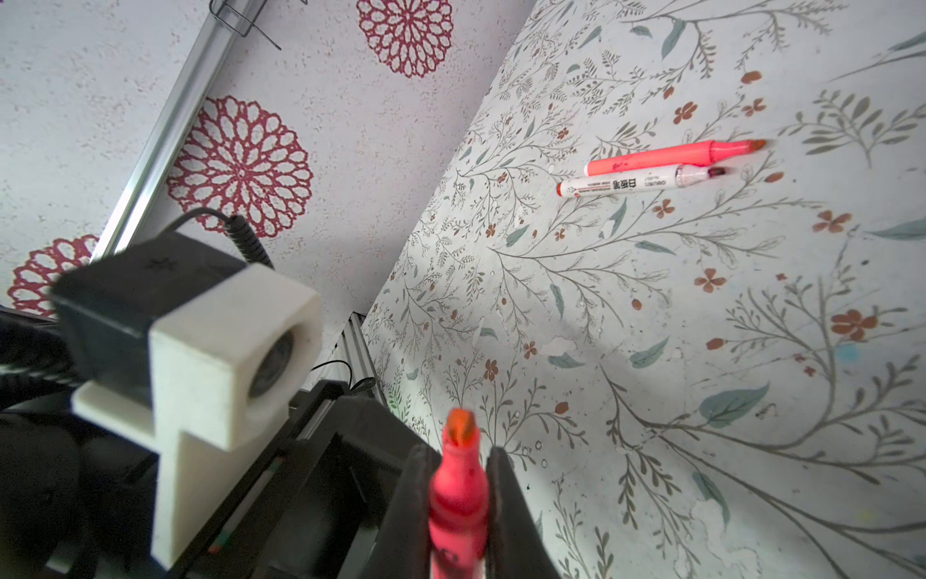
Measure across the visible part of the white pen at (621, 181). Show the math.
Real span ≈ 12.5 cm
Endpoints: (556, 189), (724, 171)
Span in the image = √((724 - 556)² + (189 - 171)²) = 169 px
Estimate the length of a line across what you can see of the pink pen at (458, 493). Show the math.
Real span ≈ 1.2 cm
Endpoints: (429, 493), (488, 494)
Span in the image = √((488 - 429)² + (494 - 493)²) = 59 px
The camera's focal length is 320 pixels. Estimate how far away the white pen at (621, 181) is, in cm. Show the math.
Distance = focal length · real span / span in the image = 320 · 12.5 / 169 = 23.7 cm
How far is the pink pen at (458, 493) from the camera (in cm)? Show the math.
Distance = focal length · real span / span in the image = 320 · 1.2 / 59 = 6.5 cm
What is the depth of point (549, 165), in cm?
35.6
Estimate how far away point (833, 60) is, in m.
0.185
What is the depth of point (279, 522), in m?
0.100
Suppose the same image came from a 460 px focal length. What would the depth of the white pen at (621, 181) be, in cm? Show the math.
Distance = focal length · real span / span in the image = 460 · 12.5 / 169 = 34.0 cm
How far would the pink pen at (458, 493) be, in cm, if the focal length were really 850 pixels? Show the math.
Distance = focal length · real span / span in the image = 850 · 1.2 / 59 = 17.3 cm
